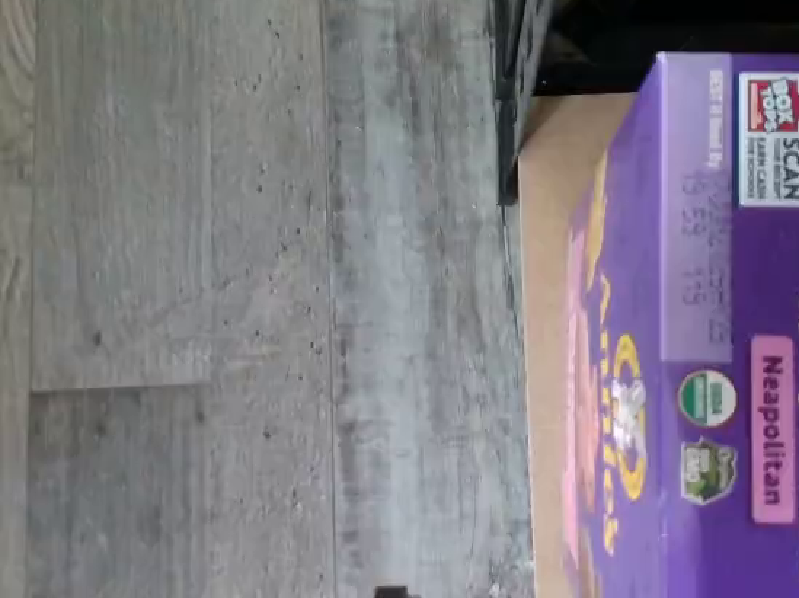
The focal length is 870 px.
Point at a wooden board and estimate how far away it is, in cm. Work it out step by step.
Pixel: (428, 373)
Edge pixels: (330, 251), (505, 247)
Apparent size = sqrt((505 - 330)**2 + (251 - 247)**2) = 175 px
Real size ~ 8.6 cm
Distance from the camera = focal length * real size / apparent size = 870 * 8.6 / 175 = 42.8 cm
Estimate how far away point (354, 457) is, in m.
0.417
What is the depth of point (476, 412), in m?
0.423
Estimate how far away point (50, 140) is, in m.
0.434
